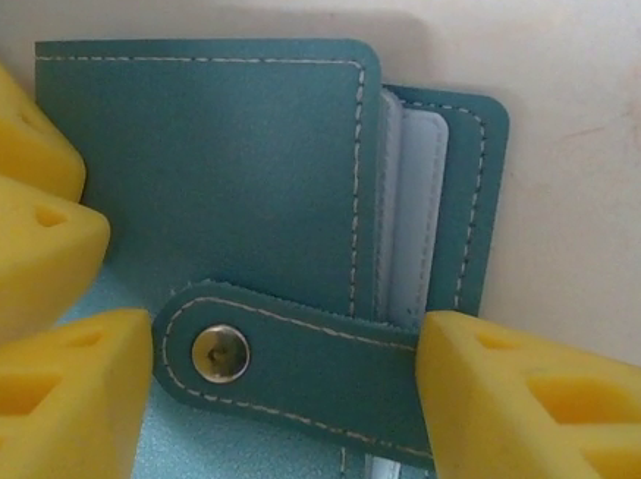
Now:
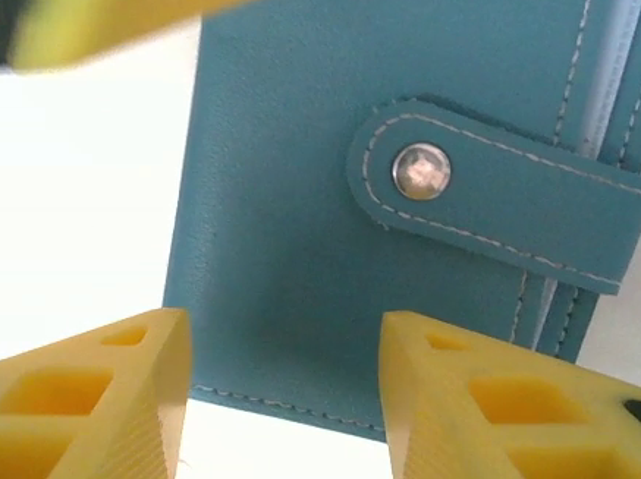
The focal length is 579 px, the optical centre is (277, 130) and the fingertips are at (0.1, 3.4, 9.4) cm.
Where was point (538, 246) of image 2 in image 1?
[346, 421]
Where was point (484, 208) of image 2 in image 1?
[288, 385]
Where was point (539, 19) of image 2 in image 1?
[314, 189]
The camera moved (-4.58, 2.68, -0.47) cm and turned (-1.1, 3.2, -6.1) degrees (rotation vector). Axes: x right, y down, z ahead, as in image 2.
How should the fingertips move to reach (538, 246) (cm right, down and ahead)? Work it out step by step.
Match in image 1: (346, 421)
Lens distortion: small
Without the rotation = (346, 421) rotated by (1.1, -3.2, 6.1) degrees = (283, 410)
Parallax in x = 283 - 538 = -255 px
Pixels from centre = 283 - 277 = 6 px
Depth = (focal length * move right - pixels from centre * move ahead) / parallax = (579 * (-4.58) - 6 * (-0.47)) / (-255) = (-2651.82 - (-2.82)) / (-255) = -2649 / (-255) = 10.4 cm
Right of the camera = (x - centre x) * depth / focal length = (538 - 277) * 10.4 / 579 = 4.7 cm
Down from the camera = (y - centre y) * depth / focal length = (246 - 130) * 10.4 / 579 = 2.1 cm
From the fingertips = (right, down, depth) - fingertips = (4.7, 2.1, 10.4) - (0.1, 3.4, 9.4) = (4.6, -1.3, 1.0) cm
Between the fingers? no
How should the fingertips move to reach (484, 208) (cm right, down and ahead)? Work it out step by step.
Match in image 1: (288, 385)
Lens distortion: small
Without the rotation = (288, 385) rotated by (1.1, -3.2, 6.1) degrees = (229, 370)
Parallax in x = 229 - 484 = -255 px
Pixels from centre = 229 - 277 = -48 px
Depth = (focal length * move right - pixels from centre * move ahead) / parallax = (579 * (-4.58) - (-48) * (-0.47)) / (-255) = (-2651.82 - 22.56) / (-255) = -2674.38 / (-255) = 10.5 cm
Right of the camera = (x - centre x) * depth / focal length = (484 - 277) * 10.5 / 579 = 3.8 cm
Down from the camera = (y - centre y) * depth / focal length = (208 - 130) * 10.5 / 579 = 1.4 cm
From the fingertips = (right, down, depth) - fingertips = (3.8, 1.4, 10.5) - (0.1, 3.4, 9.4) = (3.7, -2.0, 1.1) cm
Between the fingers? no
